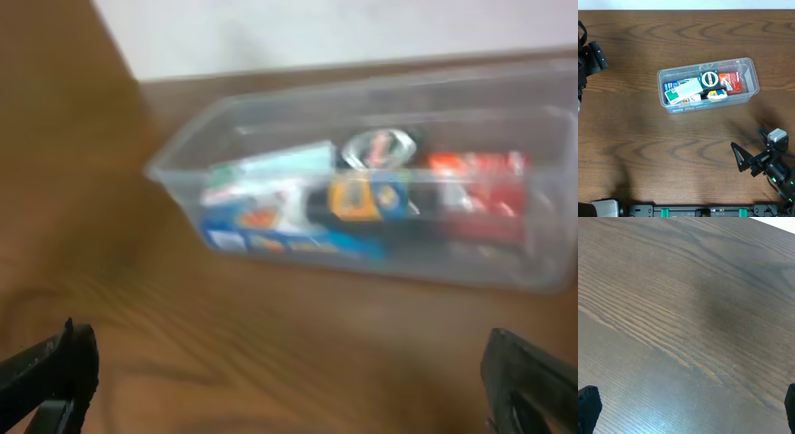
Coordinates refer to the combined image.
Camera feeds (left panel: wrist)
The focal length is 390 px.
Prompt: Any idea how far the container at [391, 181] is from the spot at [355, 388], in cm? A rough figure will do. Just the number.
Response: 12

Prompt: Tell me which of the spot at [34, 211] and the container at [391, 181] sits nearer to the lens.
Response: container at [391, 181]

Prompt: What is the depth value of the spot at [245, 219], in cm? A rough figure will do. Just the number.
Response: 31

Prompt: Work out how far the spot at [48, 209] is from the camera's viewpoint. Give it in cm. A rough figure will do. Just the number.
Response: 56

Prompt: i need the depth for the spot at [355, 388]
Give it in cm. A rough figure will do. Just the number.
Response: 23

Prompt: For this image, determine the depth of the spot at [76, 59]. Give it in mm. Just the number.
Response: 906

